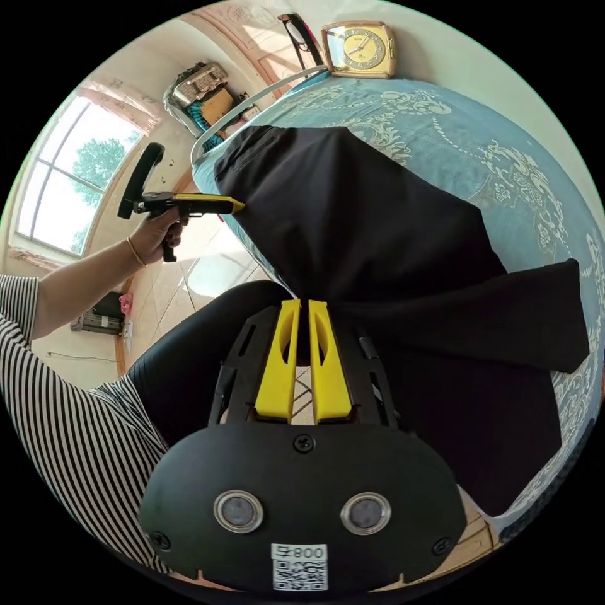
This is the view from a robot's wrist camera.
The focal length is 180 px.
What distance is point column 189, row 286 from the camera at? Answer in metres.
1.554 metres.
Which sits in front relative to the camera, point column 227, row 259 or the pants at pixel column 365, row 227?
The pants at pixel column 365, row 227.
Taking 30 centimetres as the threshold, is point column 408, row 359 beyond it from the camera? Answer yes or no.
No.
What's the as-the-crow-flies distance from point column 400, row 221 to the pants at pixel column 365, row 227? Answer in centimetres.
5.9 centimetres.
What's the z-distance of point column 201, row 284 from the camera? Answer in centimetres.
147.0 centimetres.
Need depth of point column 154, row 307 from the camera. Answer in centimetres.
186.3 centimetres.
